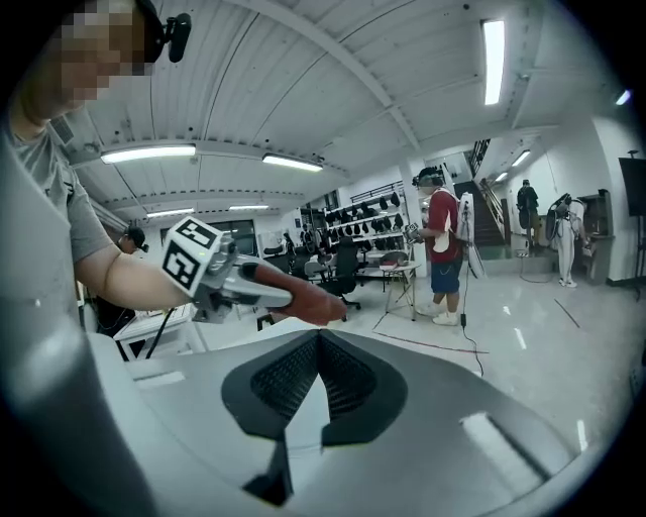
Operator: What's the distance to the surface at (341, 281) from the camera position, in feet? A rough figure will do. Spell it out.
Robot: Seven feet
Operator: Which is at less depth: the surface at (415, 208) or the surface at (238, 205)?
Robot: The surface at (415, 208)
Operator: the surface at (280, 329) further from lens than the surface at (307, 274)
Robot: No
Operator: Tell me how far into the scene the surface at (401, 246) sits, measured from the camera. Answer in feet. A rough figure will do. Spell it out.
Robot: Nine feet
